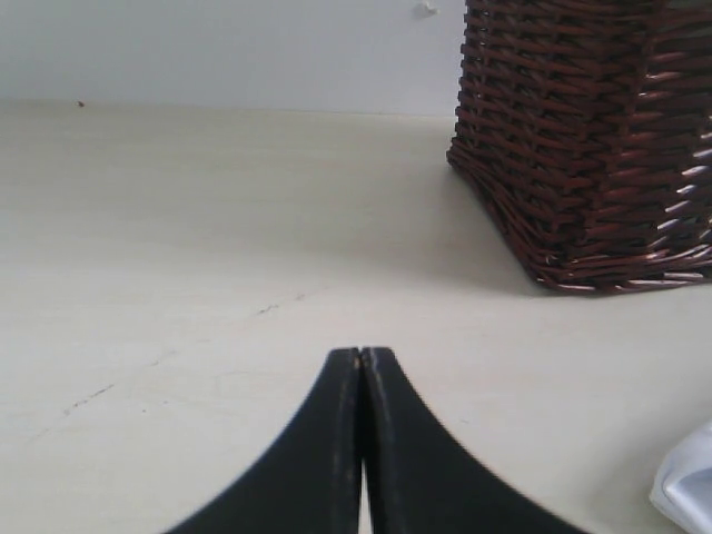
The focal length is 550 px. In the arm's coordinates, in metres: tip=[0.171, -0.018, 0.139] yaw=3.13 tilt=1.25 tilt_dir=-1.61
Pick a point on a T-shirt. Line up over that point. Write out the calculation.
T-shirt: at (690, 490)
Spot straight below the gripper: below the picture
Gap right in the picture ~ 0.192 m
Gap up in the picture ~ 0.071 m
Picture right, in the arm's axes = (cos(yaw), sin(yaw)) = (cos(3.13), sin(3.13)) = (-1.000, 0.012)
Picture up, in the arm's axes = (-sin(yaw), cos(yaw)) = (-0.012, -1.000)
Move = gap right * picture right + gap up * picture up = 0.192 * (-1.000, 0.012) + 0.071 * (-0.012, -1.000) = (-0.193, -0.069) m
Target = tip + move = (0.171, -0.018) + (-0.193, -0.069) = (-0.022, -0.087) m
Length of the move = sqrt((-0.193)**2 + (-0.069)**2) = 0.205 m
Already lined up (within 0.02 m)? 0.205 >= 0.02, so no
